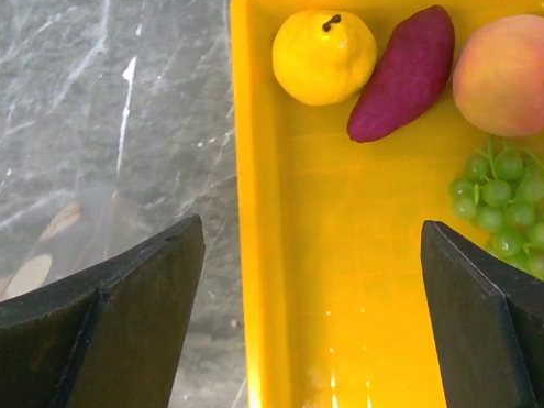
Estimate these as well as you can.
If x increases rightward in the image, is the image x of the yellow round fruit seen at column 323, row 56 minus the image x of the peach-coloured round fruit seen at column 509, row 73 negative or positive? negative
Scanning the camera image from right to left, does the peach-coloured round fruit seen at column 509, row 73 show up later than the gripper? no
